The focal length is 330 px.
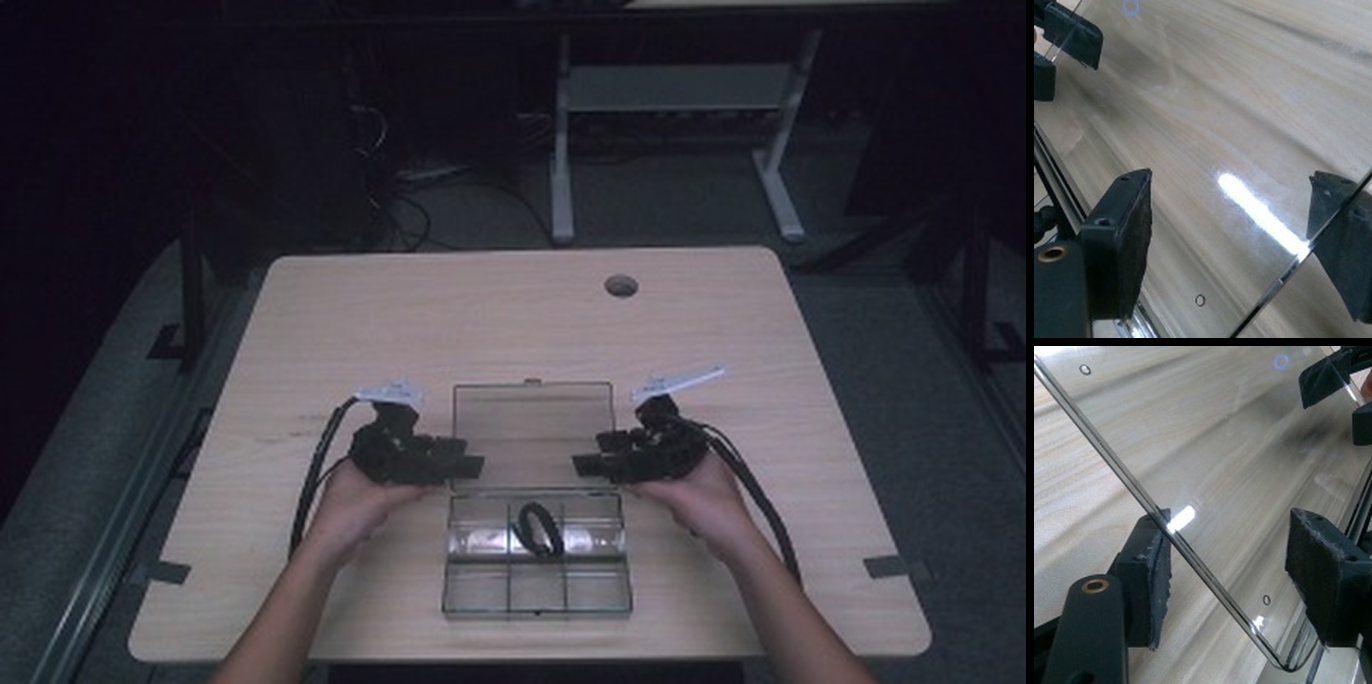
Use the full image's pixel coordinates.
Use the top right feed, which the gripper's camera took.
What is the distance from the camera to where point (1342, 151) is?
0.148 metres

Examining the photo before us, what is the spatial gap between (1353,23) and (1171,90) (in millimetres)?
115

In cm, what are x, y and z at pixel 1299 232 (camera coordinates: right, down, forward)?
(4.1, 2.7, 13.7)

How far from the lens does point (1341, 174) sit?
0.471 feet

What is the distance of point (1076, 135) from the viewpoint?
228 millimetres

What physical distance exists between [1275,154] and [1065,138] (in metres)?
0.152

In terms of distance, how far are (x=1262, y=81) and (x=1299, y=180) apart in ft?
0.227

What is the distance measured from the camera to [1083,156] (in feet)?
0.702

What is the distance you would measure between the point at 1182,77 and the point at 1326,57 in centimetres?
9.0

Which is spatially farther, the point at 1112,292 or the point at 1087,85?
the point at 1087,85

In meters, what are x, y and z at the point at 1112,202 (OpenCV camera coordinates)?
(-0.022, 0.008, 0.078)

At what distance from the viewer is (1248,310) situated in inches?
5.08

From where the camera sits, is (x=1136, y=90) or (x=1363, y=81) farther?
(x=1136, y=90)

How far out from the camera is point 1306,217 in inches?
5.48

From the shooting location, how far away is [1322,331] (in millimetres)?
117

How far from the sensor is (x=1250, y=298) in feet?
0.431

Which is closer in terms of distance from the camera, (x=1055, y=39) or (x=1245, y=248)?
(x=1245, y=248)

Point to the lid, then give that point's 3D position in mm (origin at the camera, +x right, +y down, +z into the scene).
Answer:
[1272,96], at (38, -40, 180)
